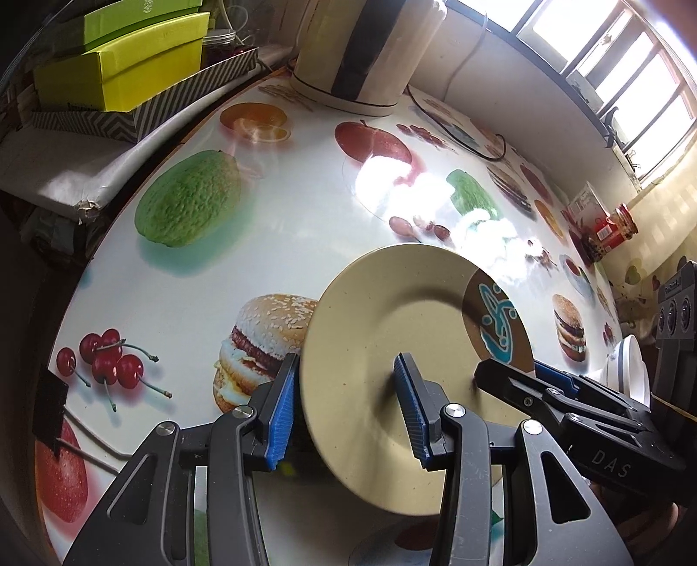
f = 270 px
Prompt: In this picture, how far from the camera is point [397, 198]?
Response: 0.209 m

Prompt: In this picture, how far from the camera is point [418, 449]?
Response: 0.072 m

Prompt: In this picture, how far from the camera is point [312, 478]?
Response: 0.111 m

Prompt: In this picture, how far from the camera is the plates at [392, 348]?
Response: 0.128 m

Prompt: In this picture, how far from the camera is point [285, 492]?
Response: 0.104 m

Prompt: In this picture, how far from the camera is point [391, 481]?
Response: 0.091 m

